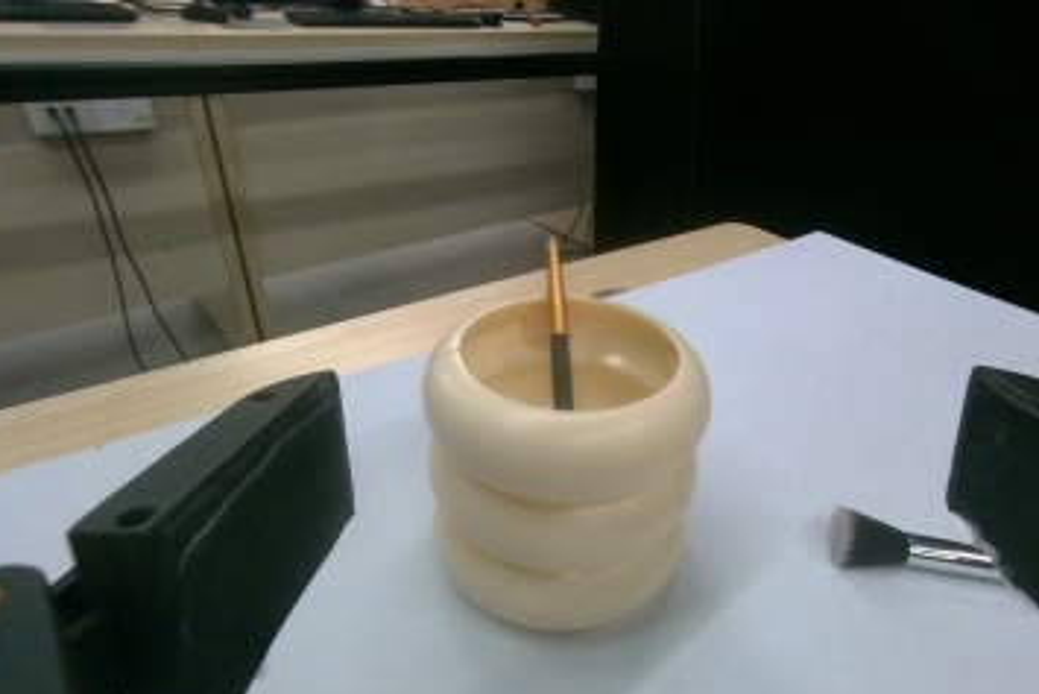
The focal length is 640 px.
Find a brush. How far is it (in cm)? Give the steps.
Location: (870, 543)
Endpoints: (828, 536), (974, 547)
Apparent size = sqrt((974 - 828)**2 + (547 - 536)**2) = 146 px
Real size ~ 6.1 cm
Distance from the camera = focal length * real size / apparent size = 640 * 6.1 / 146 = 26.7 cm
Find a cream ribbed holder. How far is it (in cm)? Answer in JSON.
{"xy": [560, 484], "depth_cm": 19.4}
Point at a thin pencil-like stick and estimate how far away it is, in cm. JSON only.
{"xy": [560, 358], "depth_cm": 24.9}
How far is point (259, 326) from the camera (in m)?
1.427
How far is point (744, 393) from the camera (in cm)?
38.3
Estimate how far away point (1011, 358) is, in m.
0.436
